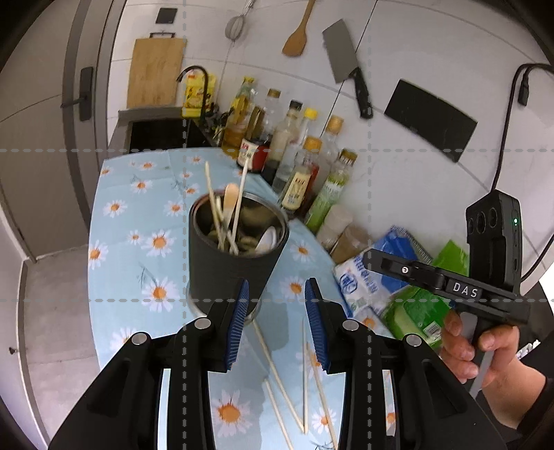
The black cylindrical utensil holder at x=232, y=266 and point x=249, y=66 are 33.2 inches apart.
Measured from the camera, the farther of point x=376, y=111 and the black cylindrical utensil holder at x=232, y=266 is point x=376, y=111.
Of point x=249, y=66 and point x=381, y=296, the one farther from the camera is point x=249, y=66.
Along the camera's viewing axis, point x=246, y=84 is 24.5 inches out.
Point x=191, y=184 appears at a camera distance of 19.8 inches.
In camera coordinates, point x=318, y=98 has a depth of 18.3 inches.
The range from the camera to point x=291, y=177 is 17.7 inches.
